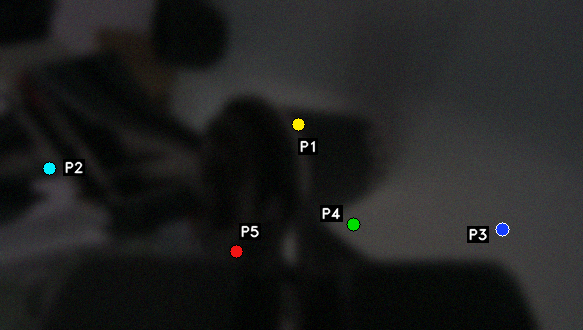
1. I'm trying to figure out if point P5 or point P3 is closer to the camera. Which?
point P5
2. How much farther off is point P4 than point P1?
10.0cm
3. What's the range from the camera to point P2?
22.1cm
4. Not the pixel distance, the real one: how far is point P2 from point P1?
19.7cm
